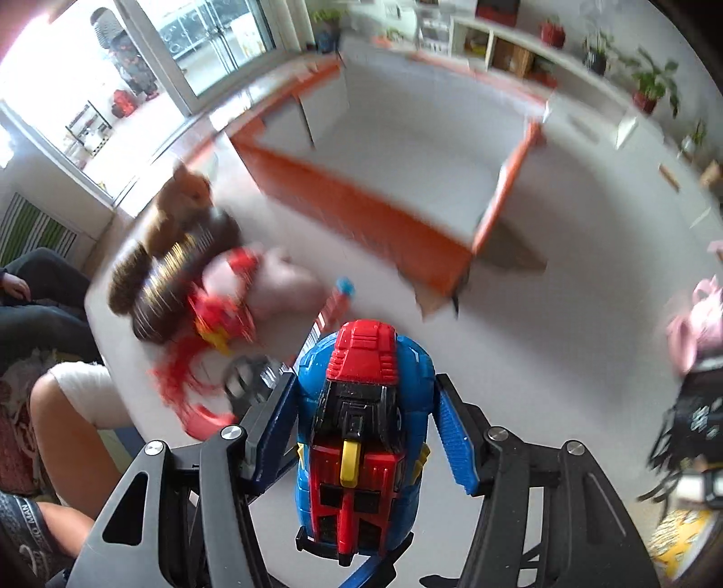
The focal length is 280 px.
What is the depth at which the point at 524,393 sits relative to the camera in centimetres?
21.3

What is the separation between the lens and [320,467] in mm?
83

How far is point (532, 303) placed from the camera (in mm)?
235

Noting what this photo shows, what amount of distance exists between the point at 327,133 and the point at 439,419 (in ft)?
1.203

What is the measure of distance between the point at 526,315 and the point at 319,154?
0.304 m

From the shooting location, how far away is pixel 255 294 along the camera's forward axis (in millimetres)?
245

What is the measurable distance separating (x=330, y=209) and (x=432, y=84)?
19.9cm

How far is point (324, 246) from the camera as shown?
273 mm

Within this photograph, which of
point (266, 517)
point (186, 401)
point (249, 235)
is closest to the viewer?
point (266, 517)

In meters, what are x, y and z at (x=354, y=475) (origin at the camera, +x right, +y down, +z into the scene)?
(-0.002, 0.054, 0.077)

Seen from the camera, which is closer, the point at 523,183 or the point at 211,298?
the point at 211,298

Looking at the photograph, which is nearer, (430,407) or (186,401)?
(430,407)

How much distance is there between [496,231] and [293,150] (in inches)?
10.30

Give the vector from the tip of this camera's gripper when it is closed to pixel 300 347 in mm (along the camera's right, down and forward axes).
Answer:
(-57, 1, 117)

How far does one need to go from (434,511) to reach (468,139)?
0.404 m

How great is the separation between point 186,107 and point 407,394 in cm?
203.7

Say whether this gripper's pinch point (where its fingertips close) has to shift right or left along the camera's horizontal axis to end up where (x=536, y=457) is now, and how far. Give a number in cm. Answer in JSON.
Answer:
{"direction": "right", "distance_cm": 5.3}

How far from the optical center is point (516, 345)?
22.6 centimetres

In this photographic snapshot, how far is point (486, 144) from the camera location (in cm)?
27.0

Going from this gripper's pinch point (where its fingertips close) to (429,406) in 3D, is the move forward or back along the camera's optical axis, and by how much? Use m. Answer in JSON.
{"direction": "back", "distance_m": 0.026}

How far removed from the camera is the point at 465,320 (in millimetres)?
238

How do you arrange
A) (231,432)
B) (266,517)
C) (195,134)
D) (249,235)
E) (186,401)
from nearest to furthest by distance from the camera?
(231,432), (266,517), (186,401), (249,235), (195,134)

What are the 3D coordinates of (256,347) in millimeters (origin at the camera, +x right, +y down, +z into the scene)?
(-100, 40, 249)

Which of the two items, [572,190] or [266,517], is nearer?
[266,517]

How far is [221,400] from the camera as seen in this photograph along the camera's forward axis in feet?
0.781

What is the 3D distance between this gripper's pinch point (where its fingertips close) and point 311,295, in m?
0.144

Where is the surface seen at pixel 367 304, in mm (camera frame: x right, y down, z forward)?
(6, -1, 251)
